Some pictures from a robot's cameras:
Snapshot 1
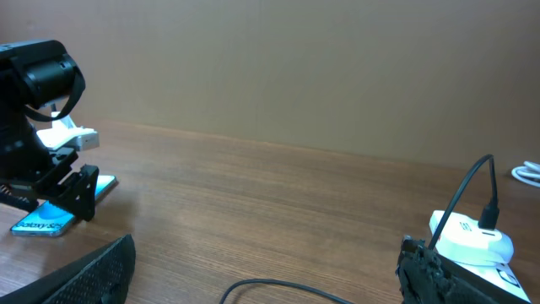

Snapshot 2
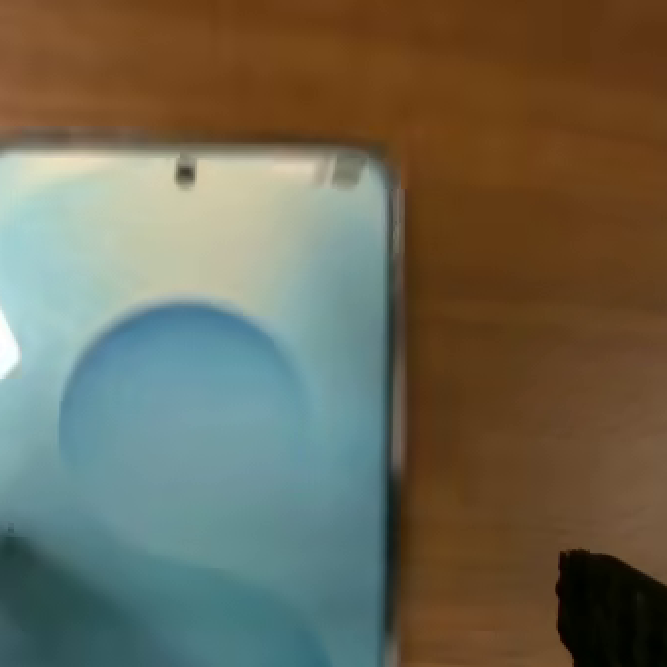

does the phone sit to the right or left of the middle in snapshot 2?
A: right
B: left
B
